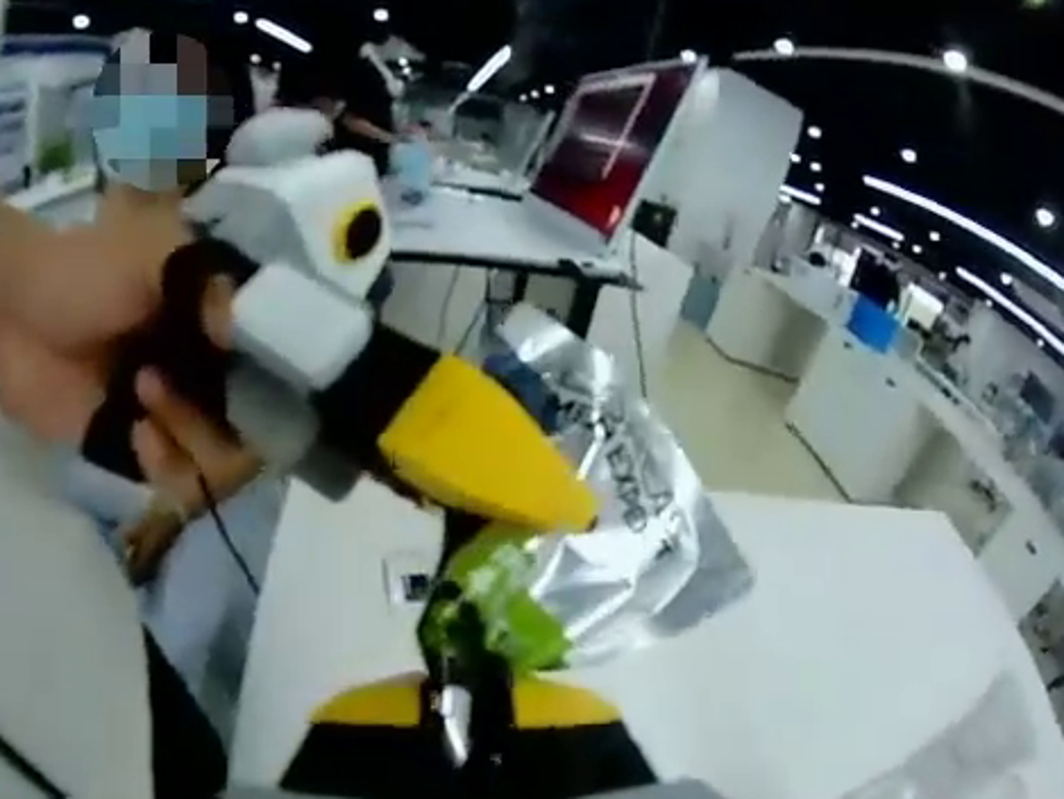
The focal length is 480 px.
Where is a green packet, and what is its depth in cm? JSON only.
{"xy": [493, 566], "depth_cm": 10.5}
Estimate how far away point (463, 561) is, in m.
0.105
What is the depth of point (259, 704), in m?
0.231
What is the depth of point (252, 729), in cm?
21.8
